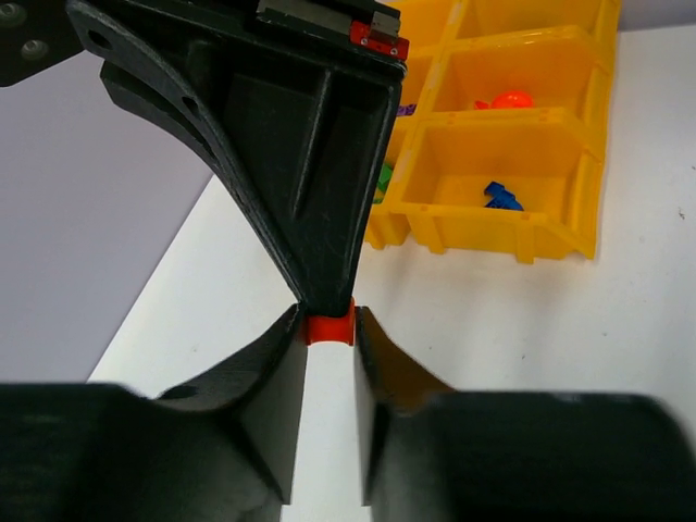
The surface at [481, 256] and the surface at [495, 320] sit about 7.2cm from each other.
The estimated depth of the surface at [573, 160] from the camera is 42.0cm.
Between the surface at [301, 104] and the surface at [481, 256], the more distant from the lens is the surface at [481, 256].
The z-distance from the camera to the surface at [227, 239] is 58.6cm.
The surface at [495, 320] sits 39.7cm from the camera.
